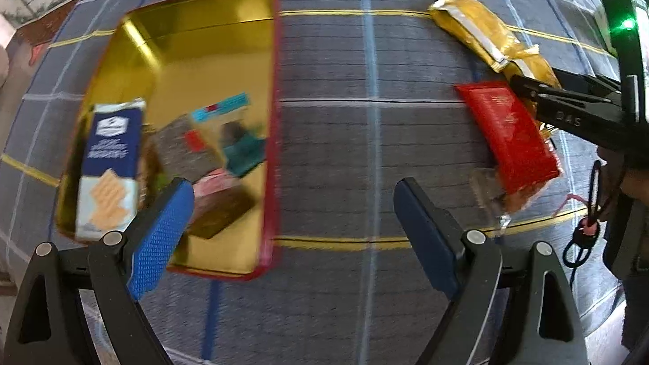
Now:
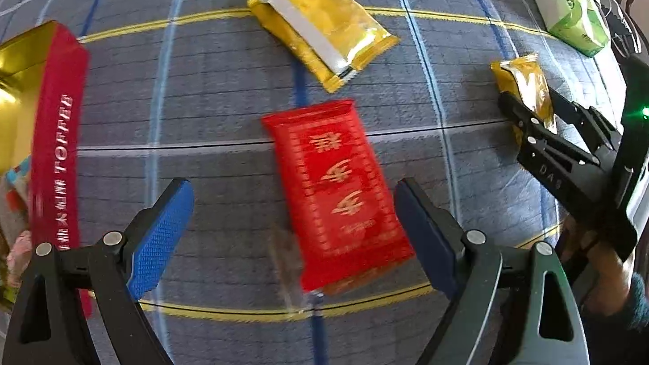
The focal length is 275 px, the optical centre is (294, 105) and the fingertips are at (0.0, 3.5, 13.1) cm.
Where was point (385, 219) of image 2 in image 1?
[549, 155]
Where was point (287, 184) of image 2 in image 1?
[487, 126]
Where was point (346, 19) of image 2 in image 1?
[495, 27]
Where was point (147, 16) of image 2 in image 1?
[340, 5]
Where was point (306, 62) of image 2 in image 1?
[477, 51]
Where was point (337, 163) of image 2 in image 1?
[513, 116]
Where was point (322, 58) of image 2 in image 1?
[487, 50]
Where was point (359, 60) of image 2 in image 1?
[507, 54]
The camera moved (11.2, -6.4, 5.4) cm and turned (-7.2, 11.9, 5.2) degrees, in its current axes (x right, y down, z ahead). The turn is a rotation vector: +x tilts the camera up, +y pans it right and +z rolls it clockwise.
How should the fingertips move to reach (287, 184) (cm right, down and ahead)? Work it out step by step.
In image 1: (487, 126)
Lens distortion: too large to triangulate
Depth by eye ≈ 14.7 cm
Right of the camera = (x - centre x) · depth / focal length = (287 - 294) · 14.7 / 275 = -0.4 cm
Down from the camera = (y - centre y) · depth / focal length = (184 - 105) · 14.7 / 275 = 4.2 cm
Offset = (right, down, depth) - fingertips = (-0.4, 4.2, 14.7) - (0.0, 3.5, 13.1) = (-0.4, 0.7, 1.6) cm
Between the fingers? maybe
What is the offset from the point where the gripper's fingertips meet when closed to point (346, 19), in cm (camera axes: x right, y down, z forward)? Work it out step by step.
In image 1: (495, 27)
Lens distortion: too large to triangulate
Depth by eye ≈ 19.0 cm
Right of the camera ≈ 3.8 cm
Down from the camera ≈ -6.2 cm
Offset = (right, down, depth) - fingertips = (3.8, -6.2, 19.0) - (0.0, 3.5, 13.1) = (3.8, -9.7, 5.9) cm
Between the fingers? no
